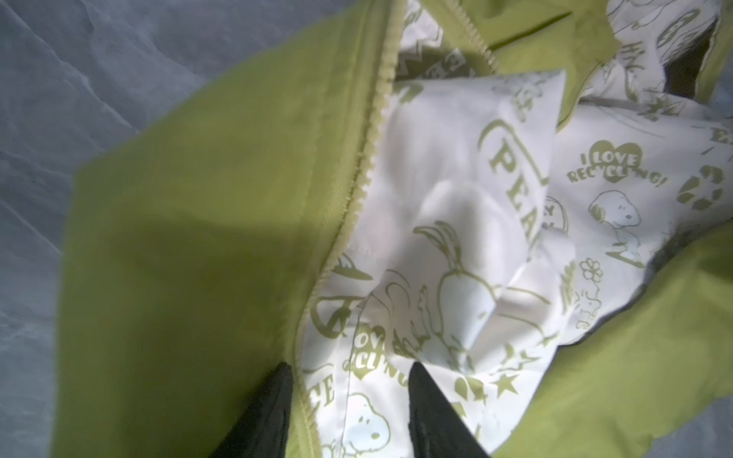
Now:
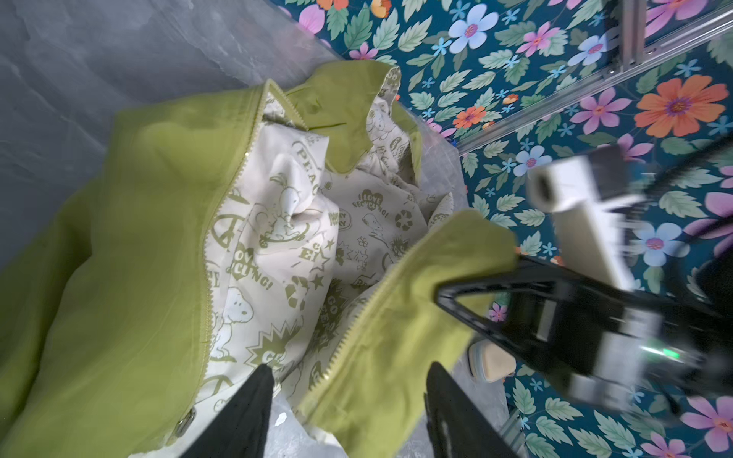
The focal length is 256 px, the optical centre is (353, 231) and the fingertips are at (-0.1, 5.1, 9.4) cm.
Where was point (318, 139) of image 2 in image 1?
[542, 89]
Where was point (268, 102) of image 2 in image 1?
[408, 23]
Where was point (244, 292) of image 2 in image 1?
[374, 398]
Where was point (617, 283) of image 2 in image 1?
out of view
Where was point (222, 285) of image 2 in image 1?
[339, 392]
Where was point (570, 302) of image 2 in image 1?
out of view
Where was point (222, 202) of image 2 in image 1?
[319, 284]
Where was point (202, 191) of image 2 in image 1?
[276, 282]
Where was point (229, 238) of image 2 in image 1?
[343, 320]
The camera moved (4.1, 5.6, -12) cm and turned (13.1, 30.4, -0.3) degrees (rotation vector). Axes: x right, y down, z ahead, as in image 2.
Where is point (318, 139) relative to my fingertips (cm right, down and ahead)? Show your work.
In image 1: (542, 89)
Lens distortion: small
Without the rotation = (542, 89) rotated by (-13.1, -30.4, 0.3) degrees = (373, 177)
Disparity in x = 373 - 318 = 55 px
Pixels from centre = 373 - 353 = 20 px
Depth = (focal length × move right - pixels from centre × move ahead) / disparity = (256 × 4.1 - 20 × (-12)) / 55 = (1049.6 - (-240)) / 55 = 1289.6 / 55 = 23.4 cm
Right of the camera ≈ -3.2 cm
Down from the camera ≈ -7.9 cm
Offset = (right, down, depth) - fingertips = (-3.2, -7.9, 23.4) - (-0.1, 5.1, 9.4) = (-3.1, -13.0, 14.0) cm
Between the fingers? no
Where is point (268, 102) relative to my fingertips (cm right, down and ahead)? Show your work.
In image 1: (408, 23)
Lens distortion: small
Without the rotation = (408, 23) rotated by (-13.1, -30.4, 0.3) degrees = (271, 102)
Disparity in x = 271 - 268 = 3 px, too small to triangulate
Estimated depth ≈ 19.7 cm
Right of the camera ≈ -6.6 cm
Down from the camera ≈ -9.3 cm
Offset = (right, down, depth) - fingertips = (-6.6, -9.3, 19.7) - (-0.1, 5.1, 9.4) = (-6.5, -14.4, 10.3) cm
Between the fingers? no
